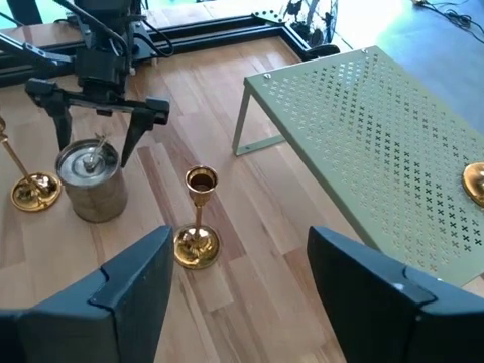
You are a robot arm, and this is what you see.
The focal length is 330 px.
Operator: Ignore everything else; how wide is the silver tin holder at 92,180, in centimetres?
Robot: around 7.1 cm
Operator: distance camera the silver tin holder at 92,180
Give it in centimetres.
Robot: around 38.9 cm
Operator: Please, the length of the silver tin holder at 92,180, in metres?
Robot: around 0.113 m
